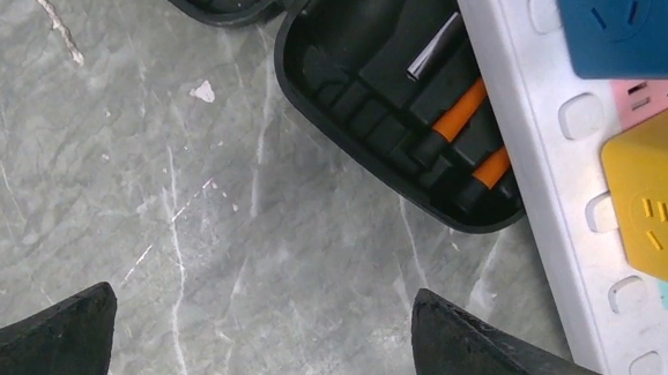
Which direction, left or right, do you sweep the white power strip at pixel 625,314 to get it farther from the gripper, as the camera sees it?
right

From the viewpoint of someone looking back toward the camera, is the white power strip at pixel 625,314 on their left or right?
left

